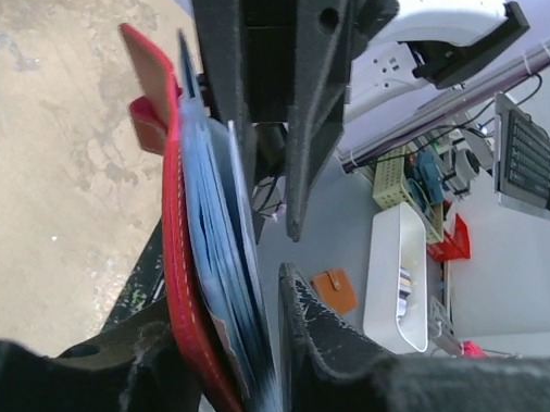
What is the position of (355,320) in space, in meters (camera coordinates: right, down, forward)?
(0.152, 0.215, 0.800)

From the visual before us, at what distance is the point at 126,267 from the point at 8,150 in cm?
18.8

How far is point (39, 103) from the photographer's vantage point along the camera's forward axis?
1.680 feet

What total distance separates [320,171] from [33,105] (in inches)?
18.01

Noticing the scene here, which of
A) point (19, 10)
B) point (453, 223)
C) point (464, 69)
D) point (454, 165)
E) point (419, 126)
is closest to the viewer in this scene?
point (464, 69)

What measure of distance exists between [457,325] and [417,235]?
7.297 ft

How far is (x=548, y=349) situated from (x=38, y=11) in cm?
274.2

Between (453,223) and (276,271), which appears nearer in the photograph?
(276,271)

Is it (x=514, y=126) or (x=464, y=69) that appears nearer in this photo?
(x=464, y=69)

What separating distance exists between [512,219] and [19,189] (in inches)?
127.43

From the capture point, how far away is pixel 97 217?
513mm

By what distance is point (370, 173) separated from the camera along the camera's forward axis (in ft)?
3.511

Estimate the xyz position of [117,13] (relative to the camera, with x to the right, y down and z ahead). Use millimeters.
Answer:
(-251, -307, 665)

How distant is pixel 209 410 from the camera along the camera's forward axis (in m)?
0.520

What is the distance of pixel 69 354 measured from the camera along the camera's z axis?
0.072 m

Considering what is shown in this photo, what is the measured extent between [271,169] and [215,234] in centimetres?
55.0

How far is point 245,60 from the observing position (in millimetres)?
169

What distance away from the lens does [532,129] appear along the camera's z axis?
31.83 inches

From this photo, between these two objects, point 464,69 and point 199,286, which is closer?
point 199,286

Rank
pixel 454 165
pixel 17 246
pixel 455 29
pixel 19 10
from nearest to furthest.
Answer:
pixel 455 29, pixel 17 246, pixel 19 10, pixel 454 165

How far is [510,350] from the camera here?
8.143 ft

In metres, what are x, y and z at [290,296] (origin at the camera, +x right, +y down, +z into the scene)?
(0.004, 0.023, 0.110)

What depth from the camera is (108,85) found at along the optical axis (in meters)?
0.599
